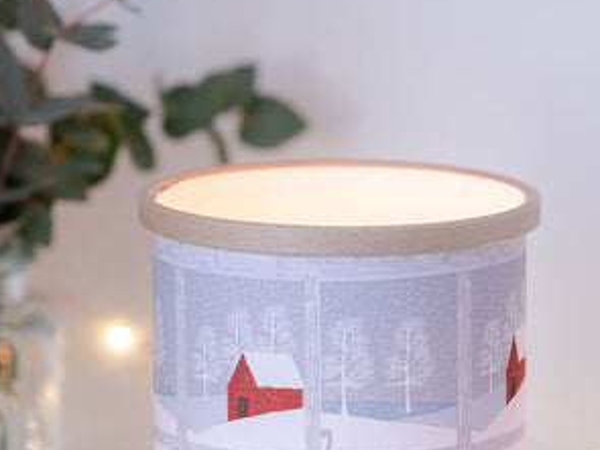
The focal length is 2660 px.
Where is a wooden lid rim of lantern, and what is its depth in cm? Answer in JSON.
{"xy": [354, 229], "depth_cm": 62.6}
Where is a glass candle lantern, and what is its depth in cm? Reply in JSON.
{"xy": [342, 440], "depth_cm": 63.3}
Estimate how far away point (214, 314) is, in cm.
63.9
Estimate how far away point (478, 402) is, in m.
0.65
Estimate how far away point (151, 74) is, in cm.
87.8
